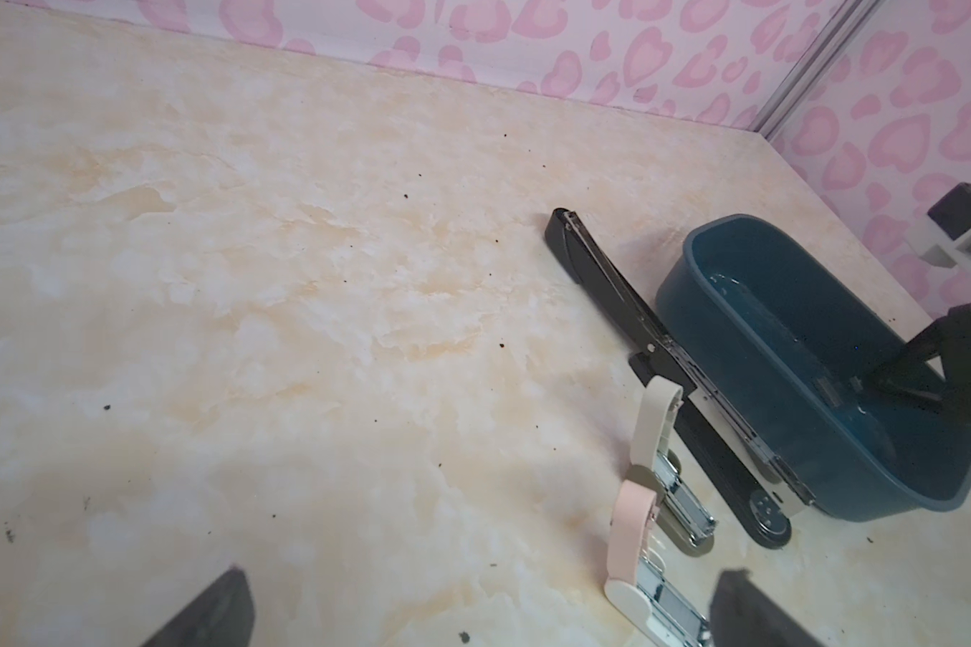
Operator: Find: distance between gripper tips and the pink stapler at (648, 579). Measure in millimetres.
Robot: 208
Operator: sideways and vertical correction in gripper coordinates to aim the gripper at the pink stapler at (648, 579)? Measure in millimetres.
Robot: 95 to the right, then 146 down
